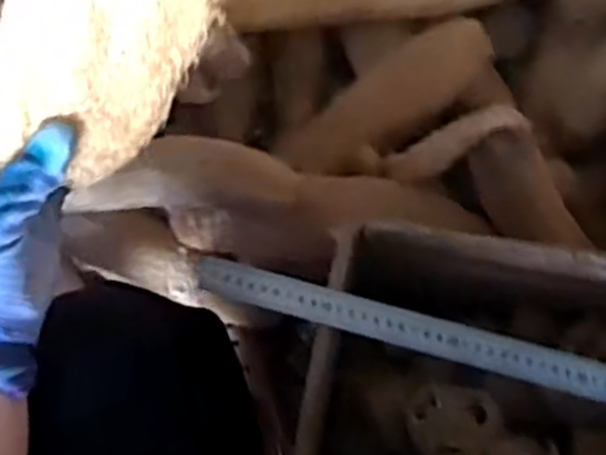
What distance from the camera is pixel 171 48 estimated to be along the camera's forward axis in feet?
1.336

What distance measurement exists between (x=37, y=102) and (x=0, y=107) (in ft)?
0.061

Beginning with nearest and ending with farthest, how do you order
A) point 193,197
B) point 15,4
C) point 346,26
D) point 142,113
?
point 15,4
point 142,113
point 193,197
point 346,26

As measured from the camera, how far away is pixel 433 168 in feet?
2.604

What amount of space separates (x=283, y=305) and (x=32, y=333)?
241 millimetres

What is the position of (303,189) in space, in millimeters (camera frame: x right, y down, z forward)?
(0, -35, 753)

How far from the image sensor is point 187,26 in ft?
1.322

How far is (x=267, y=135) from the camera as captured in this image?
102.4 cm

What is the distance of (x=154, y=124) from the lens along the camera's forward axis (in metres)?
0.434

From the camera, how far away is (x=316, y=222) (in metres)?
0.751

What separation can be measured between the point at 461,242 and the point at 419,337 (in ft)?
0.286

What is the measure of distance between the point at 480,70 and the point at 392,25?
111 mm

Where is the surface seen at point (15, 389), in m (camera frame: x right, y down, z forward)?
(-0.148, 0.084, 0.426)

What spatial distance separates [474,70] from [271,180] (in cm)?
30.3

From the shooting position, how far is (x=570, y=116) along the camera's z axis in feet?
2.847

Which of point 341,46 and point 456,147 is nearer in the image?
point 456,147

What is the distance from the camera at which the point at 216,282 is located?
640 mm

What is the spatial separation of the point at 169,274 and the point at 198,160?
0.516 ft

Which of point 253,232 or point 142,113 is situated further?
point 253,232

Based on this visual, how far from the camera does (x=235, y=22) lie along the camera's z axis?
92.8 centimetres

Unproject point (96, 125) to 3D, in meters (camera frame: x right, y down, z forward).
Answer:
(-0.104, -0.051, 0.420)

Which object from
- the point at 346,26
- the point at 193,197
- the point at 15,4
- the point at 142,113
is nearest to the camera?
the point at 15,4

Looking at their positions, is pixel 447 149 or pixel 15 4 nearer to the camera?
pixel 15 4
